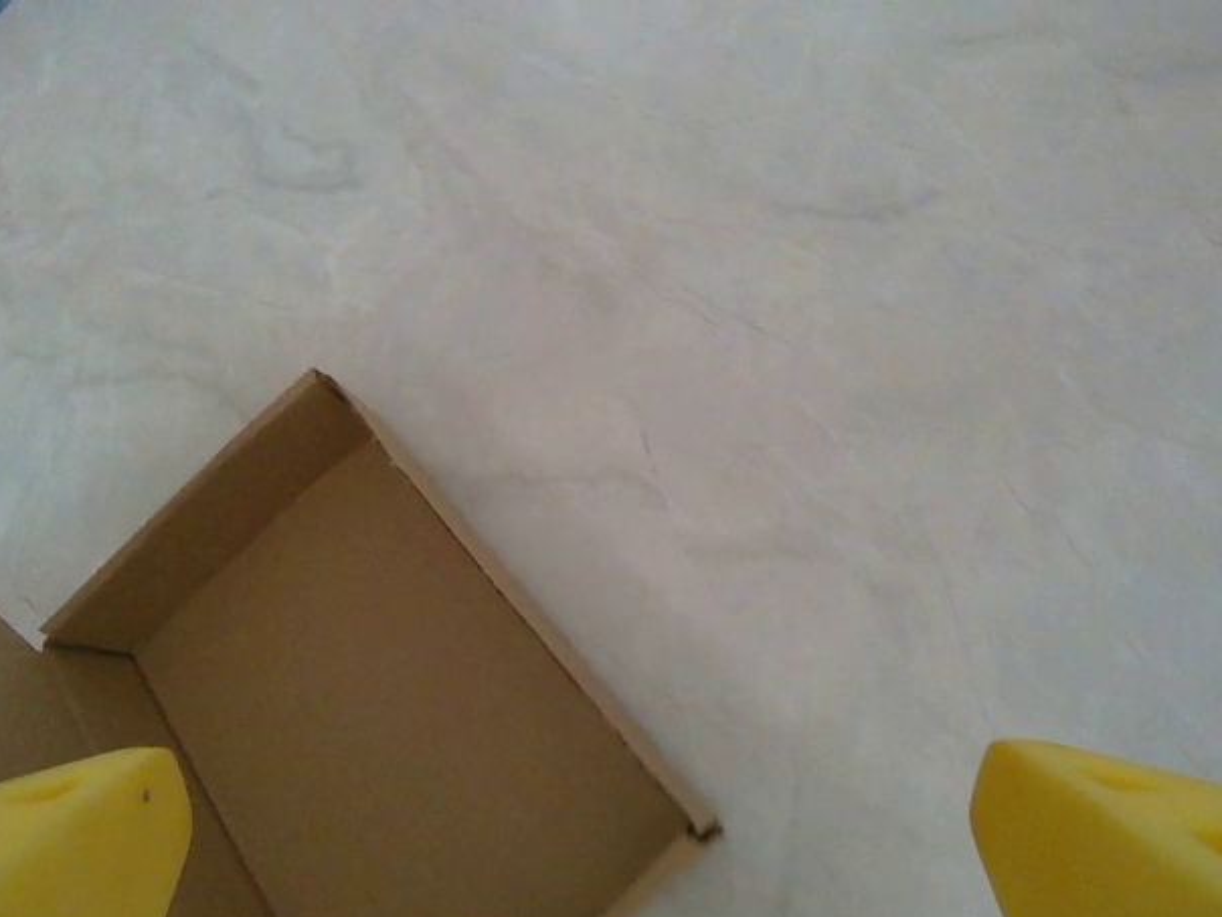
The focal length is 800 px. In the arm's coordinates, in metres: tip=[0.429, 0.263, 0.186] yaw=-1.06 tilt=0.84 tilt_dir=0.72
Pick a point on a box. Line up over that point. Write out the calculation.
Box: pixel (427, 794)
Spot straight below the gripper: (697, 784)
Gap right in the image ≈ -0.090 m
Gap up in the image ≈ -0.003 m
Image right, in the arm's axes = (cos(yaw), sin(yaw)) = (cos(-1.06), sin(-1.06)) = (0.489, -0.872)
Image up, in the arm's axes = (-sin(yaw), cos(yaw)) = (0.872, 0.489)
Move = gap right × image right + gap up × image up = -0.090 × (0.489, -0.872) + (-0.003) × (0.872, 0.489) = (-0.047, 0.077) m
Target = tip + move = (0.429, 0.263) + (-0.047, 0.077) = (0.382, 0.340) m
Distance to move = √((-0.047)² + 0.077²) = 0.090 m
Lined up already (within 0.02 m)? 0.090 ≥ 0.02, so no
